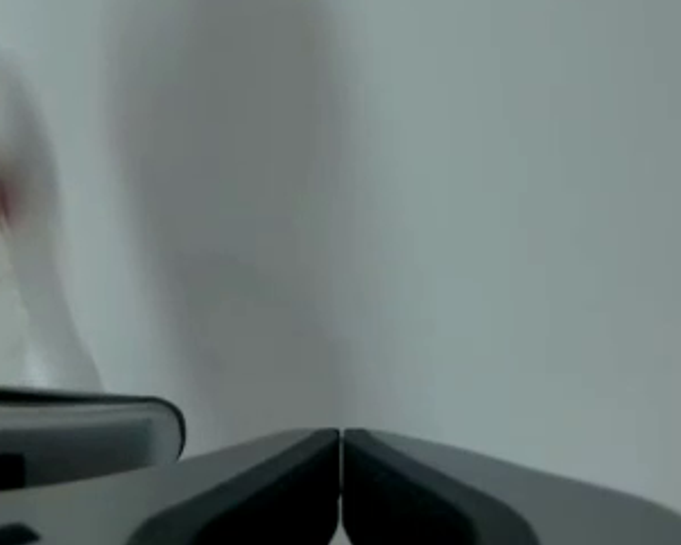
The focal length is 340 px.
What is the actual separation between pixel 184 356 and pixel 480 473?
0.276 metres

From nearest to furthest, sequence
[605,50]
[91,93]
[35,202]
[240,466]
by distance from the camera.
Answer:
[240,466], [605,50], [91,93], [35,202]

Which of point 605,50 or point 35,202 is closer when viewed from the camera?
point 605,50

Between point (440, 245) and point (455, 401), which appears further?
point (455, 401)

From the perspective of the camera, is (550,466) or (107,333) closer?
(550,466)

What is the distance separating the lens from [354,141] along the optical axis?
0.210 metres

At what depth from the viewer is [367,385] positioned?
0.256m

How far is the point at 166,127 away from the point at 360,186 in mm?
157

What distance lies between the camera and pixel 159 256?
261 millimetres

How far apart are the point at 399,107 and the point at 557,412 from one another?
256 mm

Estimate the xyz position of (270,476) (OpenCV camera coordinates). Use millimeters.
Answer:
(-17, 49, 74)

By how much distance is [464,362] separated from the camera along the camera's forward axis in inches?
9.32

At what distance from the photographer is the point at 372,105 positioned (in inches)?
7.96

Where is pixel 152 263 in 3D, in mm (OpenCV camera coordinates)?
(-158, -7, 264)

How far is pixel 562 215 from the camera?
0.198 metres

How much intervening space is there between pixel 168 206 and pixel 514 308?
26.7 centimetres

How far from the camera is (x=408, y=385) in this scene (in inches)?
9.83

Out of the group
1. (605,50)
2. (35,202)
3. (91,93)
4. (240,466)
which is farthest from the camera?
(35,202)

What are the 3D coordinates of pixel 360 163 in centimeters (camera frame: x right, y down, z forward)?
(1.3, -7.0, 21.4)

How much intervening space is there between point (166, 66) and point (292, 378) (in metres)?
0.265

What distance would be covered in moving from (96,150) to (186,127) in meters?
0.100

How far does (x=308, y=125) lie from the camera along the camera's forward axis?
0.213m

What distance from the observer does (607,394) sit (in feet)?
0.730
